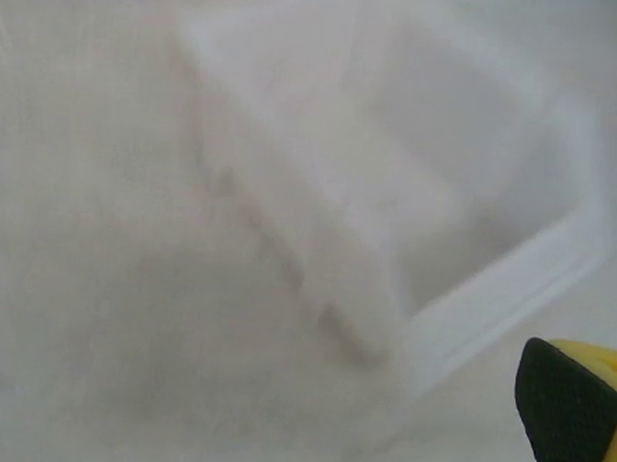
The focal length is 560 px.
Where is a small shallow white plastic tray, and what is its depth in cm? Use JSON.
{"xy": [417, 166], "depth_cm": 30.9}
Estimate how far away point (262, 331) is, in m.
0.243
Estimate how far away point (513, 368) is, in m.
0.235
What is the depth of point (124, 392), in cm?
22.4
